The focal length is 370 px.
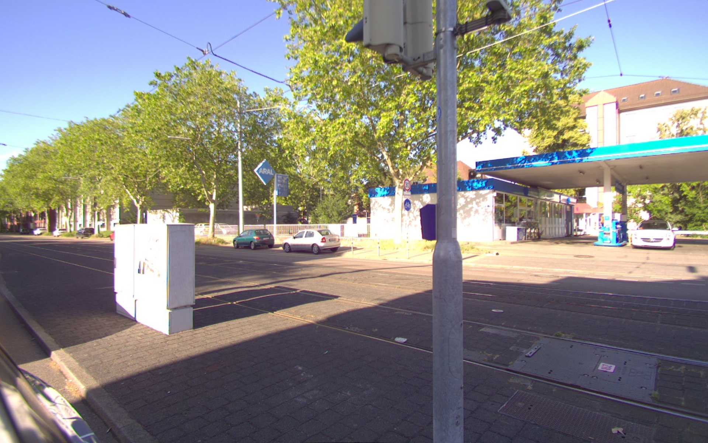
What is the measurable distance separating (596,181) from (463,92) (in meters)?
32.8

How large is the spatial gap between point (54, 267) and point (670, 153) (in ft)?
88.4

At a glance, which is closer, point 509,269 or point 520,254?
point 509,269

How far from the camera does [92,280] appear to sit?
9600mm

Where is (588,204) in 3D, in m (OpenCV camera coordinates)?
(31.96, -2.06, 49.02)

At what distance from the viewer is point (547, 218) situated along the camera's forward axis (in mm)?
32689

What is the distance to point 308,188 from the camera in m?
56.3

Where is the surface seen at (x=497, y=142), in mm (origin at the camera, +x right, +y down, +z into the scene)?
(8311, -4241, 20579)

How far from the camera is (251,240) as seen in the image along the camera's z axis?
25744mm

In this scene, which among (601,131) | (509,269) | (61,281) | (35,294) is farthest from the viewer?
(601,131)

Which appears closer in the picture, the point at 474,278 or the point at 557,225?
the point at 474,278

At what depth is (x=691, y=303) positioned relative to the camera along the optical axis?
20.5 ft

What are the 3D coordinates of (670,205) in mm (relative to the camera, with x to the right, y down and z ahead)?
(37299, -1677, 42544)

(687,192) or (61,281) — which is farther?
(687,192)

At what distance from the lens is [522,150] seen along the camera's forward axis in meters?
52.4

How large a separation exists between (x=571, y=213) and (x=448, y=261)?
106 ft

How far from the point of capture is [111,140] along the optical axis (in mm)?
37552

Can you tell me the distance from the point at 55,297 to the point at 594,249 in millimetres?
21524

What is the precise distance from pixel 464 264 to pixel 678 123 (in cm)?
4711

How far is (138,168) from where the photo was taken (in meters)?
37.2

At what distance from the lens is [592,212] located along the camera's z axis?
4769cm

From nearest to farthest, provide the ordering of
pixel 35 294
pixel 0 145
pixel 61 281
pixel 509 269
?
1. pixel 35 294
2. pixel 61 281
3. pixel 509 269
4. pixel 0 145

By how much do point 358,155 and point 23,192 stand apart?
63.2 metres
